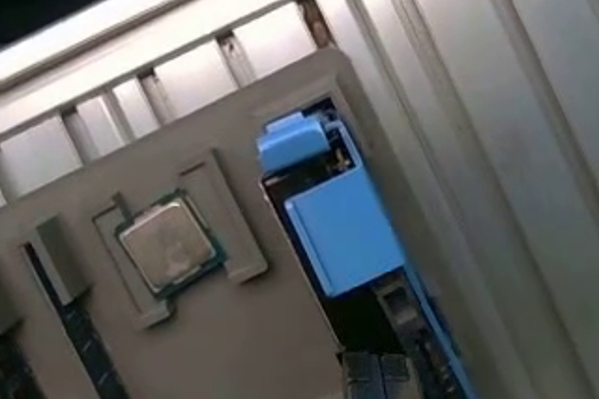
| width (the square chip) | 3.4 cm. |
